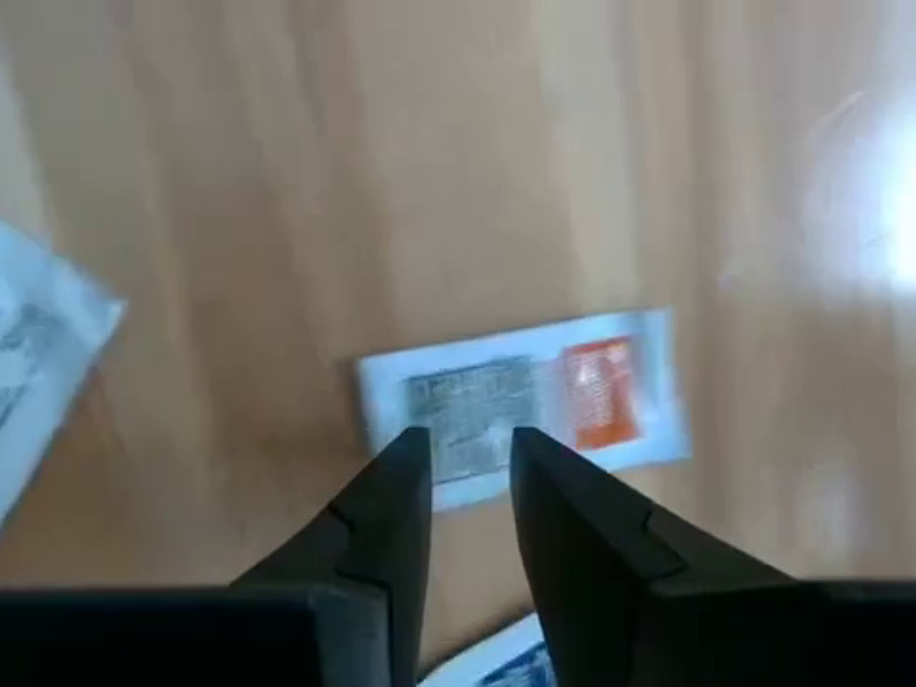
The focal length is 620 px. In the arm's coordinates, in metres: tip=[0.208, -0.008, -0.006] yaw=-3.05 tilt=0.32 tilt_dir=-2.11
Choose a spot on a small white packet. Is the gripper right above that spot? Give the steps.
Small white packet: at (571, 378)
Where the gripper would land: (468, 437)
Error right in the picture ≈ 0.021 m
Error up in the picture ≈ 0.011 m
Picture right, in the arm's axes = (cos(yaw), sin(yaw)) = (cos(-3.05), sin(-3.05)) = (-0.996, -0.091)
Picture up, in the arm's axes = (-sin(yaw), cos(yaw)) = (0.091, -0.996)
Move = error right × picture right + error up × picture up = 0.021 × (-0.996, -0.091) + 0.011 × (0.091, -0.996) = (-0.020, -0.013) m
Target = tip + move = (0.208, -0.008) + (-0.020, -0.013) = (0.188, -0.021) m
Distance to move = √((-0.020)² + (-0.013)²) = 0.024 m
Lined up (within 0.02 m)? 0.024 ≥ 0.02, so no
